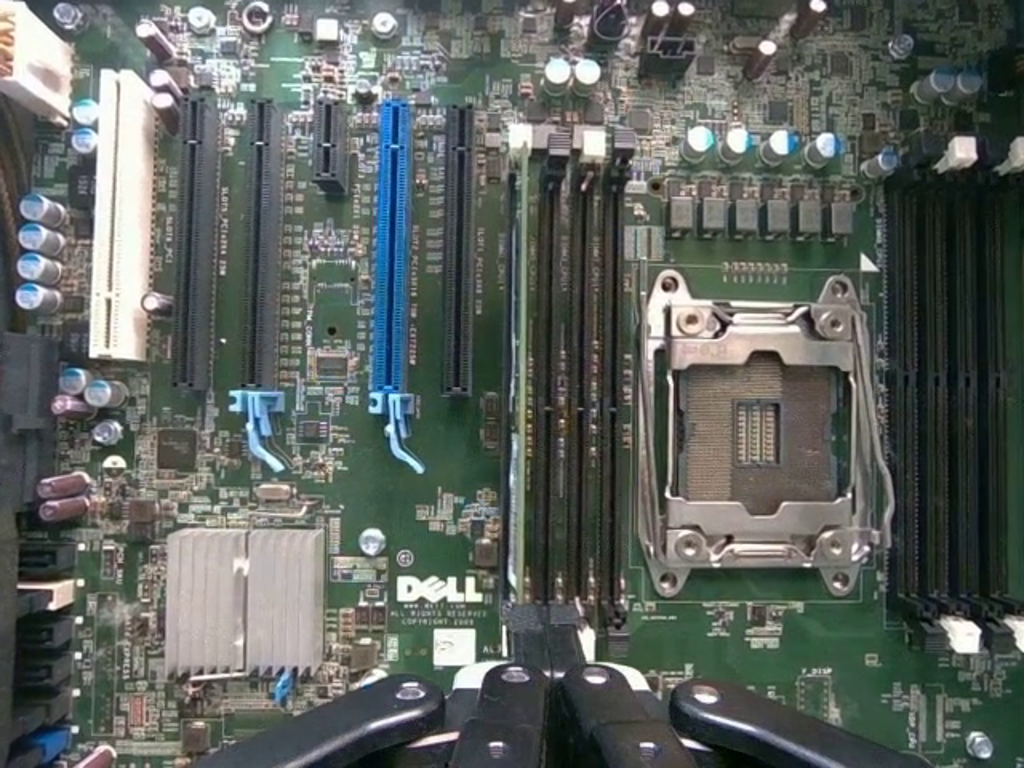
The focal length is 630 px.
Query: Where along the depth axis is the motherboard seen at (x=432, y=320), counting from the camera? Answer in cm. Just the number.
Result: 20
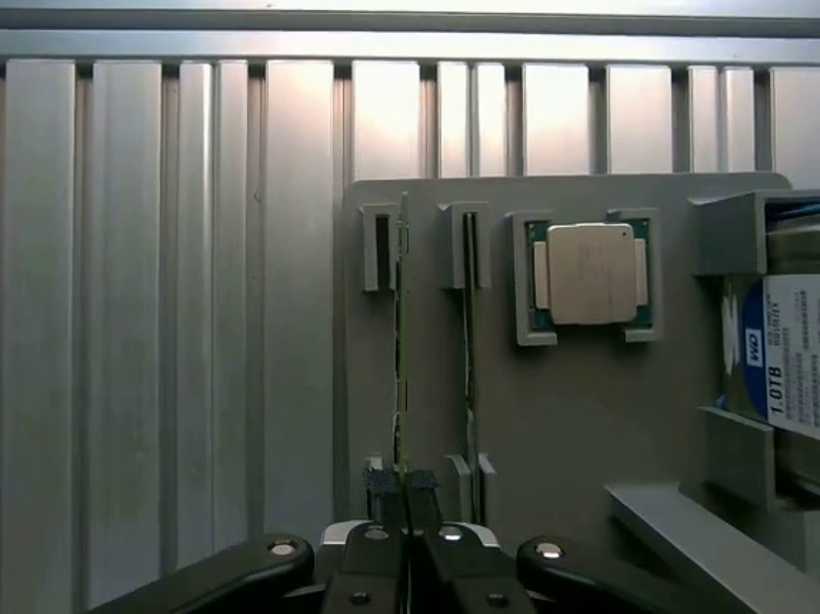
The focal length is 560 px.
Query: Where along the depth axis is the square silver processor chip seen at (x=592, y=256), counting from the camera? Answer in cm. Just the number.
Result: 24
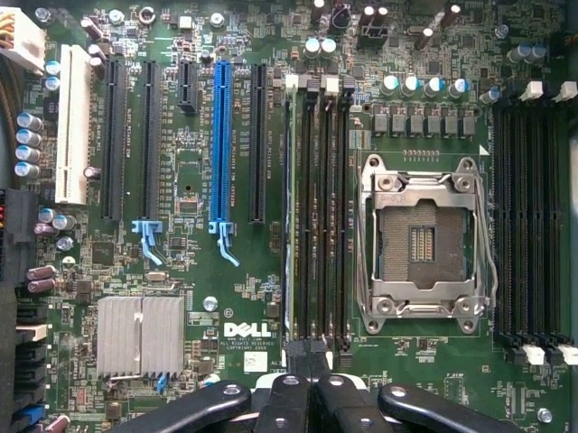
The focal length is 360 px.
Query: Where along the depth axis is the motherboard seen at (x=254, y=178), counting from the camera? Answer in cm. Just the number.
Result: 20
